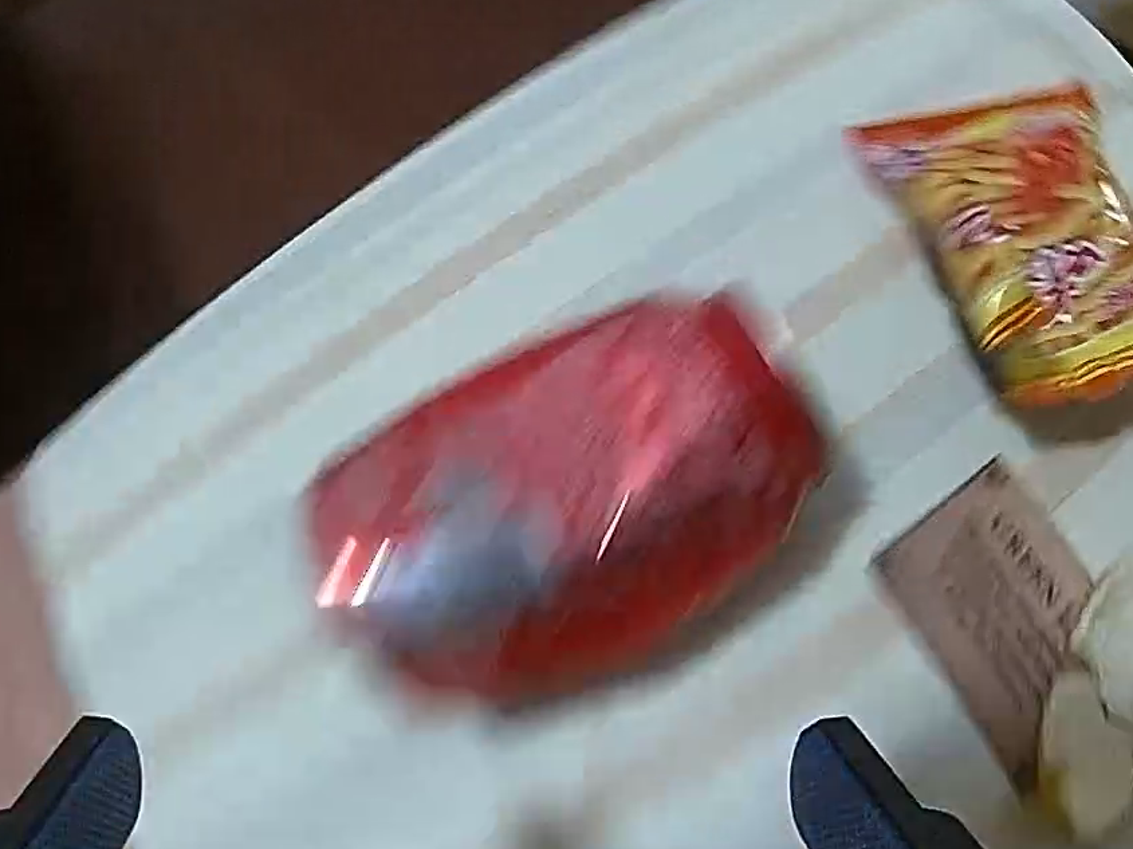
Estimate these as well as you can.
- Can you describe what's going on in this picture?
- A pale, striped surface with a curved edge holds a shiny red object, a colourful yellow and orange packet, a brownish printed card and something whitish at the right edge. Two dark gripper fingertips reach in from the bottom, and the background beyond the surface is dark brown. Parts of the view are blurry.
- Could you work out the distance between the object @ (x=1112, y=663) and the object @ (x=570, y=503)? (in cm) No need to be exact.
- Somewhere around 14 cm.
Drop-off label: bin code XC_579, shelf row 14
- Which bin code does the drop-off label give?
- The label gives bin code XC_579.
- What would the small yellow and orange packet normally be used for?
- It looks like a snack packet, which is normally used to hold and protect food until it's eaten.
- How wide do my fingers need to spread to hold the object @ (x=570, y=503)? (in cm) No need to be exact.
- Approximately 7 cm.
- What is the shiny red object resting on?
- It is resting on a pale surface with light brownish stripes.
